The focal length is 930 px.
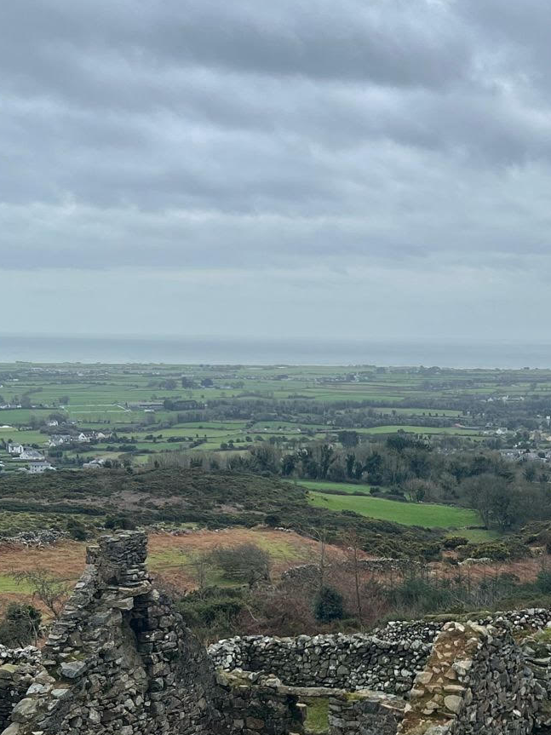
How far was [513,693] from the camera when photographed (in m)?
12.7

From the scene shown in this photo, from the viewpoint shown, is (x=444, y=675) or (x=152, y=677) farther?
(x=152, y=677)

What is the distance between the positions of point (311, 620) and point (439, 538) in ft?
91.4

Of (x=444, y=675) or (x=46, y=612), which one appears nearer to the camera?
(x=444, y=675)

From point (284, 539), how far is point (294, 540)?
0.74 m

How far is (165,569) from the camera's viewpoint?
54776 millimetres

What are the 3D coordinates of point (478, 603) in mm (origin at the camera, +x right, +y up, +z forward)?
(9470, -11157, 41729)

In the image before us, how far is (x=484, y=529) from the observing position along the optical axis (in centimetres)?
7270

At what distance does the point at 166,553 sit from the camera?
6066cm

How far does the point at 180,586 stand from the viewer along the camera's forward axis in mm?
50662

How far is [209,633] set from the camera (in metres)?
36.7

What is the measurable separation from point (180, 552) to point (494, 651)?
5043cm

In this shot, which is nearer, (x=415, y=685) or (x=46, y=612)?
(x=415, y=685)

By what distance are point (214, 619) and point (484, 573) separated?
20.2 meters

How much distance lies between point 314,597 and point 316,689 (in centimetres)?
3086

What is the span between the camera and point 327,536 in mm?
66982

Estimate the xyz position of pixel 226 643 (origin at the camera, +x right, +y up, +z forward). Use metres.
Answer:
(-1.15, -6.36, 20.86)

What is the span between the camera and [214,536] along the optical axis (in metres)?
68.3

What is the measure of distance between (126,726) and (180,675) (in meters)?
1.24

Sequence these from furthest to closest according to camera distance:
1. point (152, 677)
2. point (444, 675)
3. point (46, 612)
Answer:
point (46, 612), point (152, 677), point (444, 675)

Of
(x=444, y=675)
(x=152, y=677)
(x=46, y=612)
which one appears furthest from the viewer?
(x=46, y=612)

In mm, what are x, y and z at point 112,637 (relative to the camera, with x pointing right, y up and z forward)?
(-2434, -4105, 13947)

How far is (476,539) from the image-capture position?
65.8m
